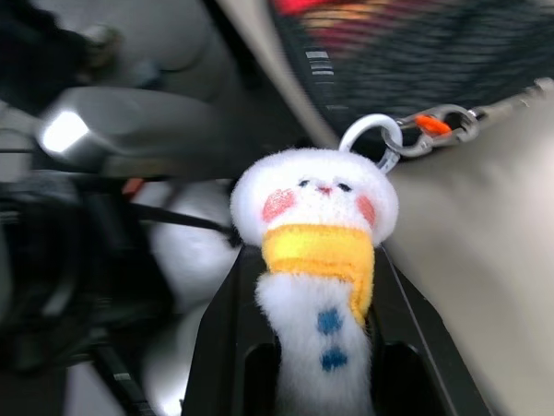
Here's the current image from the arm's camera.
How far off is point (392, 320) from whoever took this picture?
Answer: 6.1 centimeters
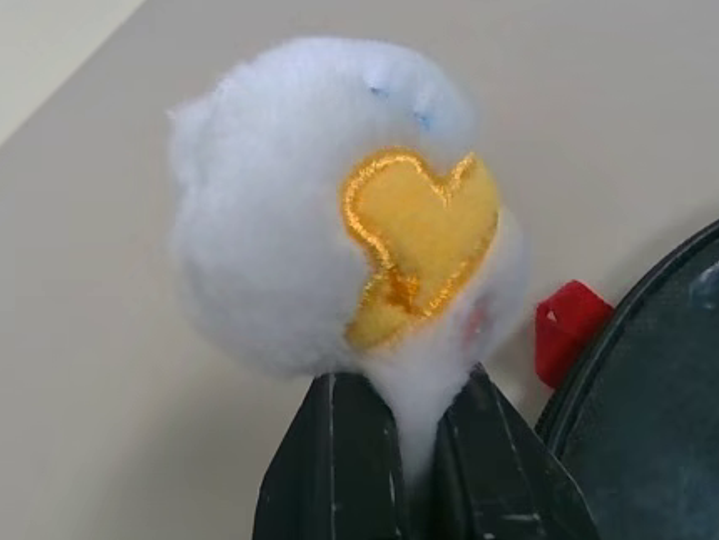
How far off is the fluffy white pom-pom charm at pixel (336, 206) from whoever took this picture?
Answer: 7.6 centimeters
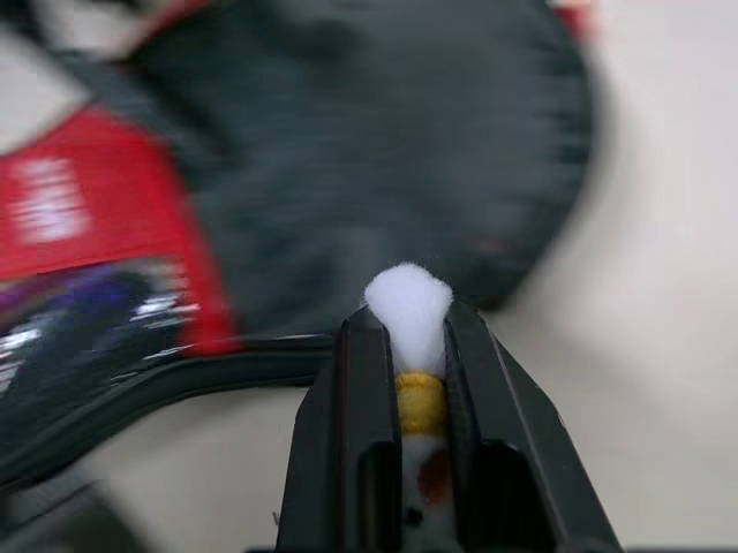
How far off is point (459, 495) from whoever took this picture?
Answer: 6.4 centimeters
